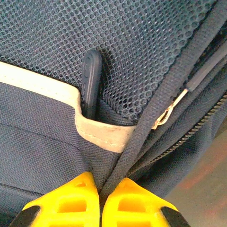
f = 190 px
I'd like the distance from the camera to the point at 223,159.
6.1 inches
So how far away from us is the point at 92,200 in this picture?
2.6 inches
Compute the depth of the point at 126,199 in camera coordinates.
2.8 inches
